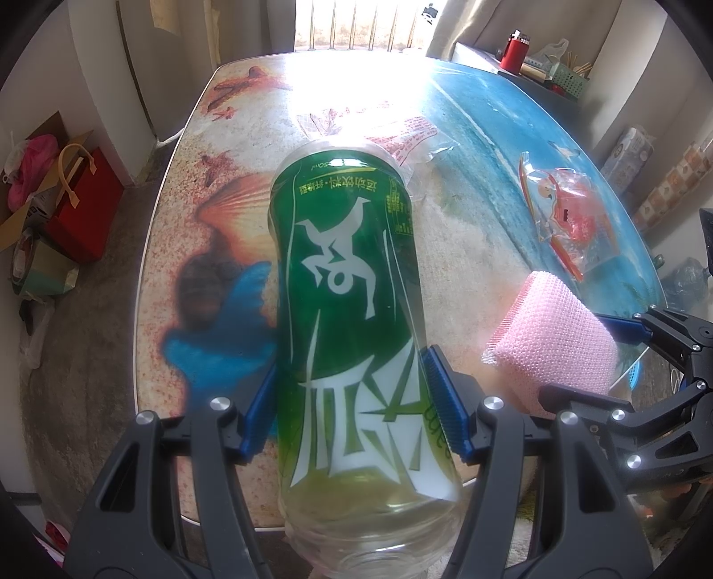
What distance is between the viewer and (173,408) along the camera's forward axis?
0.380 feet

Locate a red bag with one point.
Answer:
(84, 218)

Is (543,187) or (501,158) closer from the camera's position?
(543,187)

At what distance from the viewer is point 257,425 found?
75 mm

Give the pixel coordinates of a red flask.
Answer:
(514, 48)

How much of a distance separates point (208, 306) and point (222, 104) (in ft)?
0.83

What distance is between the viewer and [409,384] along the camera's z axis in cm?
7.9

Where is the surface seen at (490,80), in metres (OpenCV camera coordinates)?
(0.256, -0.397, 0.378)

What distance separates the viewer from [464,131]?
0.833 feet

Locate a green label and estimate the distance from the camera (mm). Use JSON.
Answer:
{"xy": [348, 285], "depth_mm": 89}

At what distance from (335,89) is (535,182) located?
0.24 metres

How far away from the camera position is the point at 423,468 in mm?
64

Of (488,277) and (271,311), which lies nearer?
(271,311)

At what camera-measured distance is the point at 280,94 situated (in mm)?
254

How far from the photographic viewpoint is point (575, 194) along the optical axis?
188mm

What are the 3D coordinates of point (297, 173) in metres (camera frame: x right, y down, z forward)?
(-0.026, -0.046, 0.106)

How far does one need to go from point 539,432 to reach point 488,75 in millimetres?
617

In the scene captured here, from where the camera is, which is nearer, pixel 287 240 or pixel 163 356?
pixel 287 240

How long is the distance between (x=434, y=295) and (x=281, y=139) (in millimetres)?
185

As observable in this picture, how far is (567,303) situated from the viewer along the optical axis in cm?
13.6
